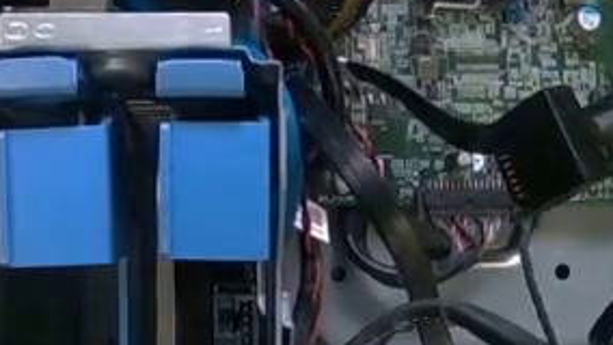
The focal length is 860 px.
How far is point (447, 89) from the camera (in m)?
0.295
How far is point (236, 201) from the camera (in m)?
0.160
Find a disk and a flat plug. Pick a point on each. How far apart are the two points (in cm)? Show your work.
Disk: pixel (214, 190), depth ≈ 16.0 cm
Flat plug: pixel (547, 143), depth ≈ 11.3 cm
Gap across the image ≈ 4.3 cm
Depth gap = 16.0 - 11.3 = 4.7 cm
Total distance = √(gap across the image² + depth gap²) = √(4.3² + 4.7²) = 6.4 cm
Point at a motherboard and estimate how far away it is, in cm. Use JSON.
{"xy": [534, 33], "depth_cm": 29.5}
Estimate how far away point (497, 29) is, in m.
0.296
